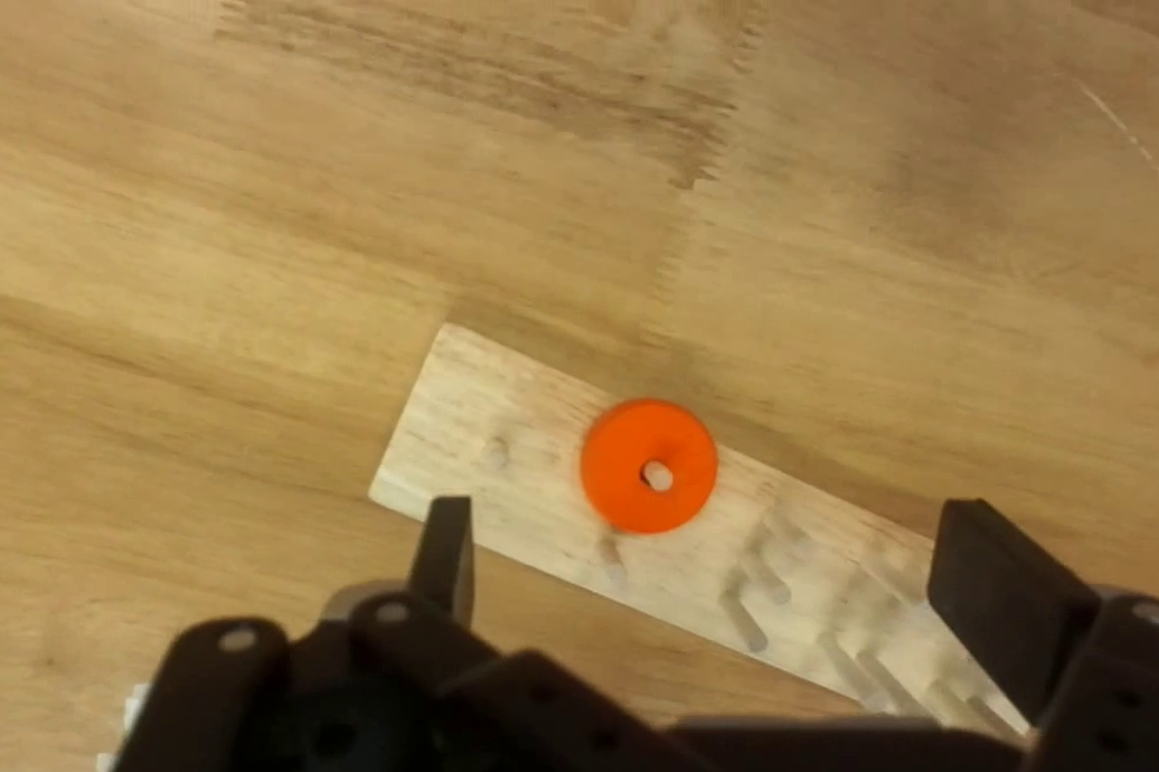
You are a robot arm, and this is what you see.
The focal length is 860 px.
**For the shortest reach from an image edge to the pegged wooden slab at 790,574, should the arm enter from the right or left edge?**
right

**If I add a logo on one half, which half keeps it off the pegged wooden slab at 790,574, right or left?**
left

